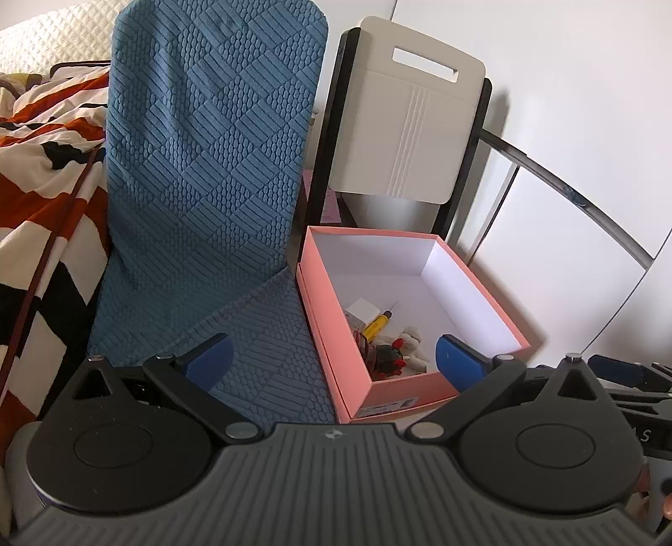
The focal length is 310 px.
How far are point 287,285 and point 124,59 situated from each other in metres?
0.515

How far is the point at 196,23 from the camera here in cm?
34.0

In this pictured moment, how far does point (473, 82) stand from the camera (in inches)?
21.33

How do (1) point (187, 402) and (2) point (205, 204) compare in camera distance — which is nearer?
(1) point (187, 402)

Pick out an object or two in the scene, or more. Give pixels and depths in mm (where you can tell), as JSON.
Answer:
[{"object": "toy", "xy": [387, 357], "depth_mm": 448}, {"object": "striped blanket", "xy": [42, 177]}, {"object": "screwdriver", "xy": [376, 324], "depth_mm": 552}]

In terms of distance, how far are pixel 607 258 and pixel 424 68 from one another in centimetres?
49.2

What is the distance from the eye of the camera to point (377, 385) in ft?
1.117

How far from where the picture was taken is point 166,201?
0.495 meters

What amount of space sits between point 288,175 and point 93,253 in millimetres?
379

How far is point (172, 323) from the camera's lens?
469 millimetres

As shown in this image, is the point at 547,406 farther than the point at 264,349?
No

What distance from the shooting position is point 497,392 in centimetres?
7.2

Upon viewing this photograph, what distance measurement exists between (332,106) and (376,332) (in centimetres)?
39.6

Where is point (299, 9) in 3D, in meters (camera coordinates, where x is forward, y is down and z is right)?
(0.374, -0.407, -0.062)

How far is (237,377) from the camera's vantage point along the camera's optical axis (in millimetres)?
430

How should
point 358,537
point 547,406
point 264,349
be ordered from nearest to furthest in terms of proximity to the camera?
point 358,537
point 547,406
point 264,349

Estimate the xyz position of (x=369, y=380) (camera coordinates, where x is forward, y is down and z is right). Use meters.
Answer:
(0.339, 0.127, 0.034)

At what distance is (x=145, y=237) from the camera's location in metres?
0.508
